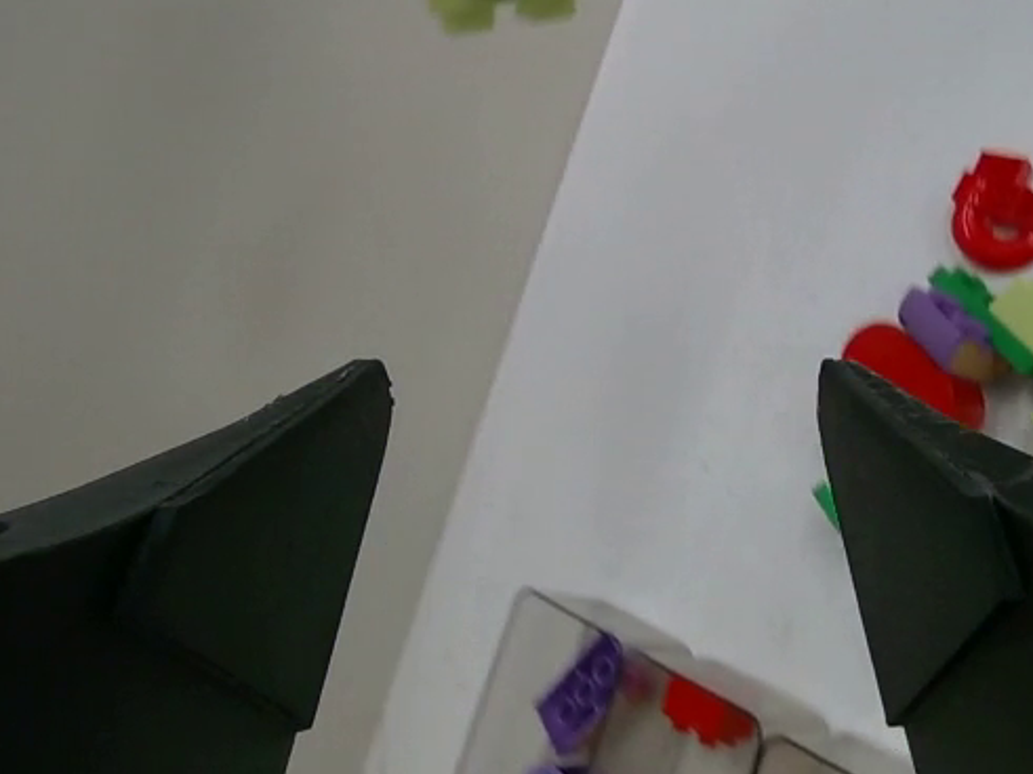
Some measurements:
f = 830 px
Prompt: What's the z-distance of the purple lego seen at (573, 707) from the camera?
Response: It's roughly 42.7 centimeters from the lens.

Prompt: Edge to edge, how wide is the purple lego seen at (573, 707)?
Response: 3.0 centimeters wide.

